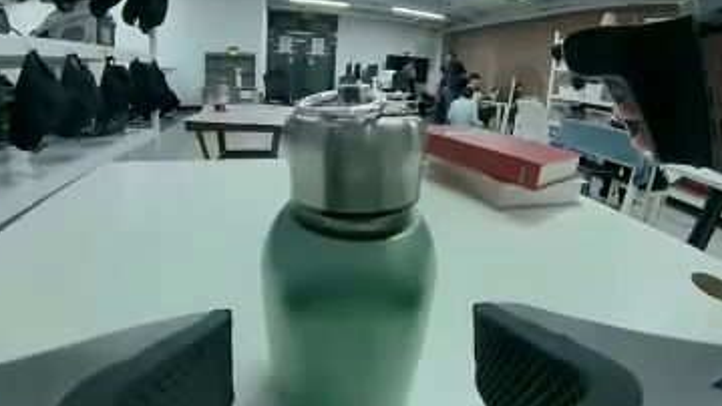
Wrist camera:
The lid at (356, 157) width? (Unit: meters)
0.042
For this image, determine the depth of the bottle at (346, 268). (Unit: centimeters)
9.0
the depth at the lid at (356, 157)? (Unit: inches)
3.4
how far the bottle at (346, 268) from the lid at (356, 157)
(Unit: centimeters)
3.4
